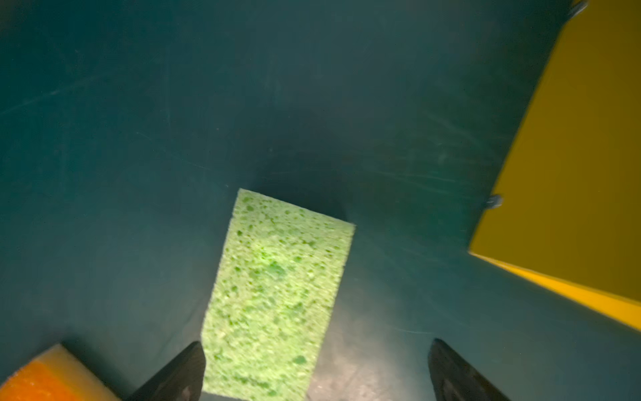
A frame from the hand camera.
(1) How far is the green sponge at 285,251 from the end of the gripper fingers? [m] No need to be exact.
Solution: 0.06 meters
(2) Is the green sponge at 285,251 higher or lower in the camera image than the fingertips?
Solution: higher
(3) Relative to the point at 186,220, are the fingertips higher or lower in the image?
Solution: lower
